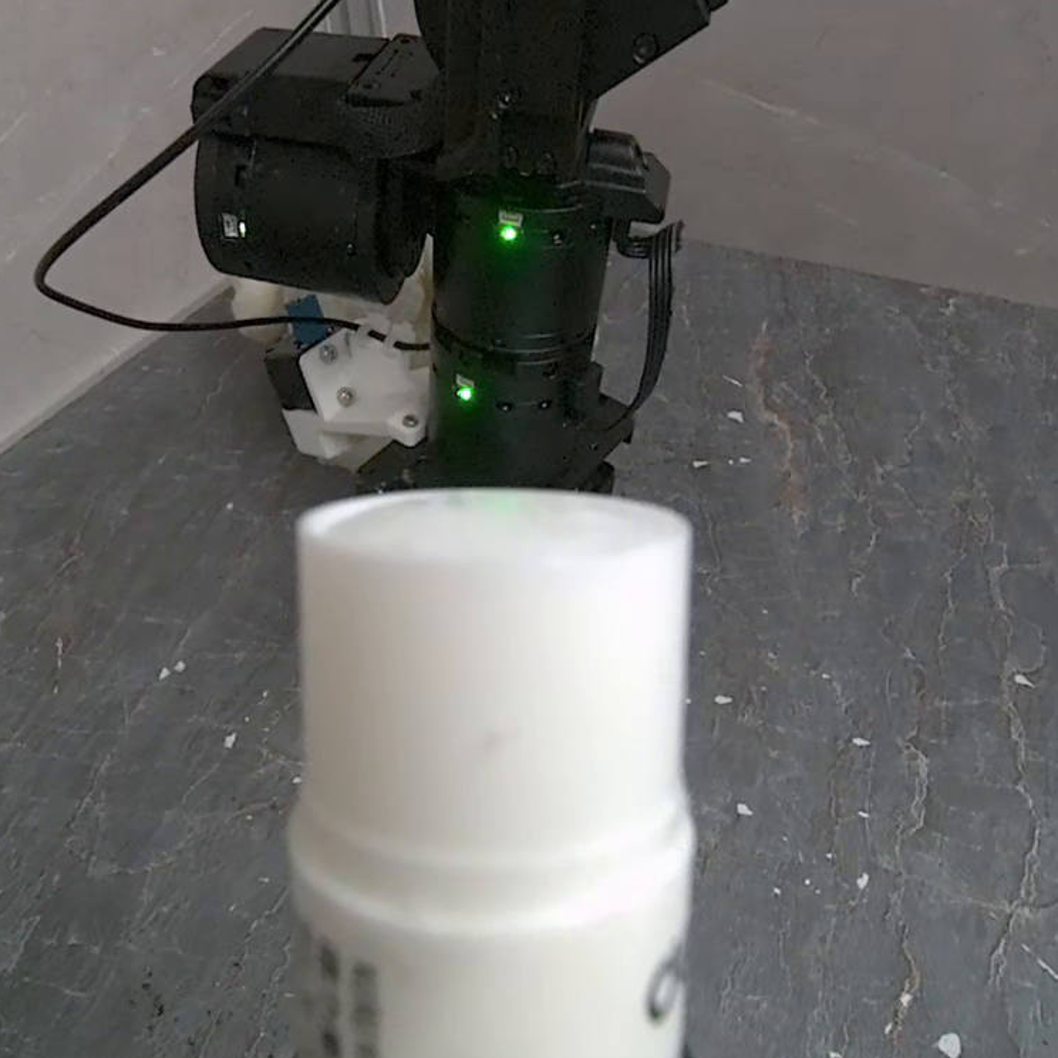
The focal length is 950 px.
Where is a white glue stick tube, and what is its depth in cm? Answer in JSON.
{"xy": [489, 842], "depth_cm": 4.9}
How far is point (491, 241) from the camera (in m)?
0.287
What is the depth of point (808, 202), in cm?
70.5
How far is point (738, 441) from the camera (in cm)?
53.0
